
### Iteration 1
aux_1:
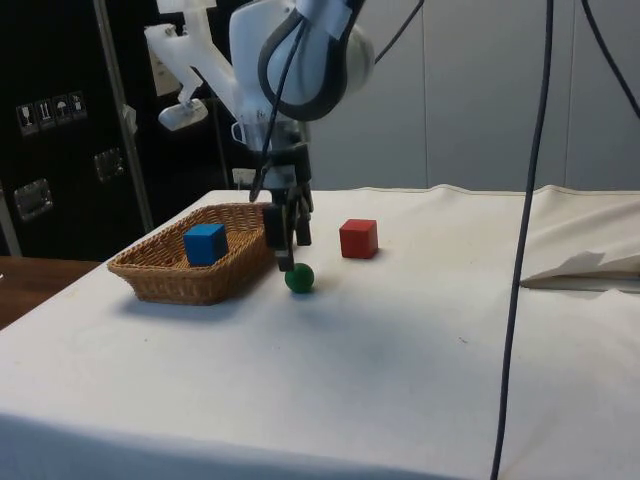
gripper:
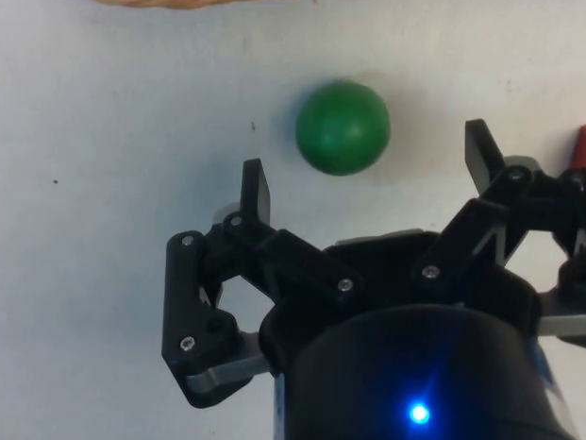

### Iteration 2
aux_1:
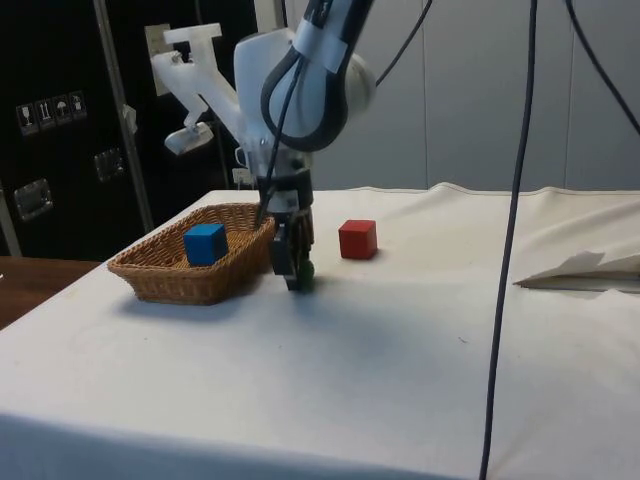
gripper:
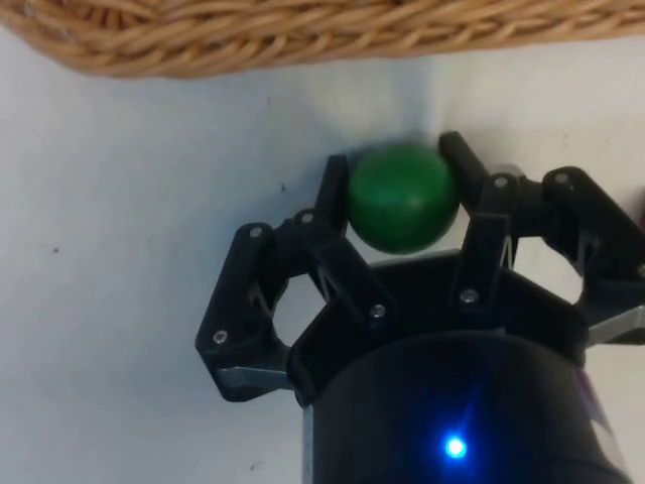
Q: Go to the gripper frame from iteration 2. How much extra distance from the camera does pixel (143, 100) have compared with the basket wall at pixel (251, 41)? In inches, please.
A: Looks like 3.3in.
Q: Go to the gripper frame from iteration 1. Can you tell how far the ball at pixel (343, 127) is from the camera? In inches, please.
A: Estimated at 9.9in.
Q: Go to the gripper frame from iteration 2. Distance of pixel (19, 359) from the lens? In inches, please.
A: The depth is 13.8in.
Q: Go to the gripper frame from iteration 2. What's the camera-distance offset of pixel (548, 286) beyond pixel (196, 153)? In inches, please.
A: Pixel (548, 286) sits 2.3in further back.
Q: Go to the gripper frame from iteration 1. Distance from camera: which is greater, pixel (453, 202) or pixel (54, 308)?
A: Pixel (54, 308) is further away.
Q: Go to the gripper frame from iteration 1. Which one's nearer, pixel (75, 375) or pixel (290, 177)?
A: Pixel (290, 177), it seems.
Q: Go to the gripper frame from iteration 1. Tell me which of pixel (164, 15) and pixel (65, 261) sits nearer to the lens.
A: That's pixel (164, 15).
